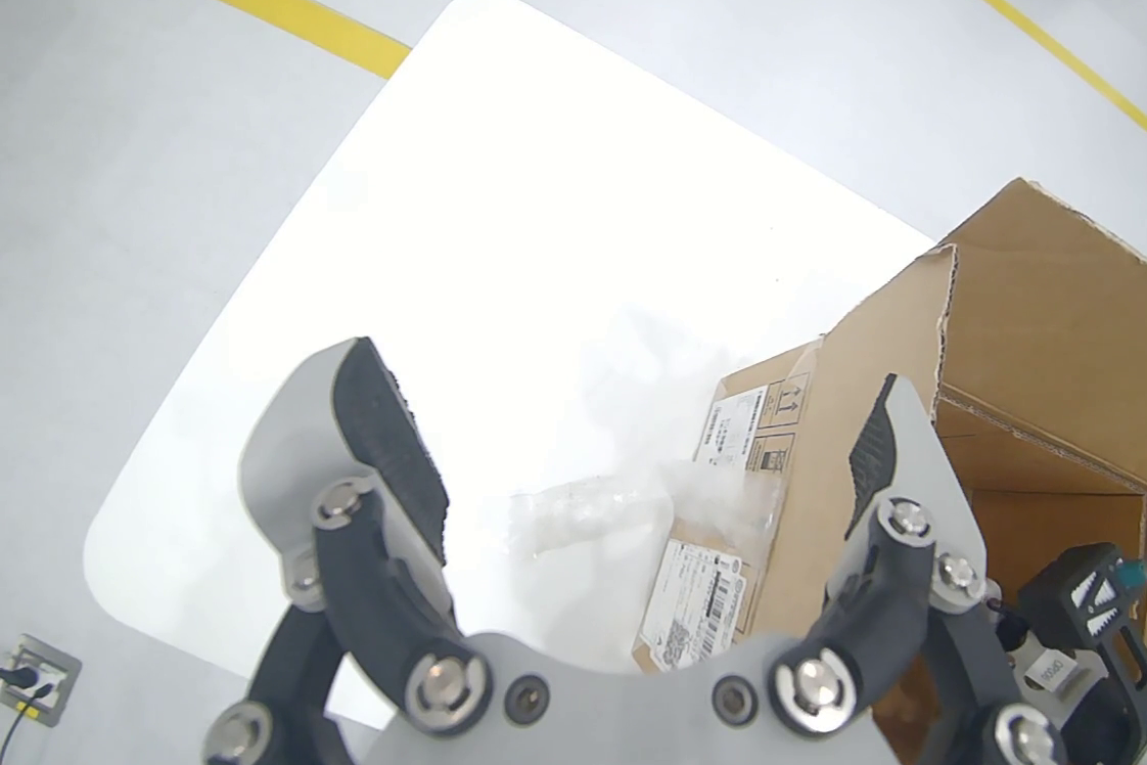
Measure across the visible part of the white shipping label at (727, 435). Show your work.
Physical size ≈ 5.8 cm
Opposite edges: (718, 466), (740, 393)
Apparent size = √((740 − 718)² + (466 − 393)²) = 76 px
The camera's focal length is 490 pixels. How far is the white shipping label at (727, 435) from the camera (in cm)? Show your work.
Distance from the camera = focal length × physical size / apparent size = 490 × 5.8 / 76 = 37.4 cm
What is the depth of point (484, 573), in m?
0.361
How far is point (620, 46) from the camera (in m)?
1.219
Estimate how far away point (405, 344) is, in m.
0.379
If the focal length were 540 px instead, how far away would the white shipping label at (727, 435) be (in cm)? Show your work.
Distance from the camera = focal length × physical size / apparent size = 540 × 5.8 / 76 = 41.2 cm
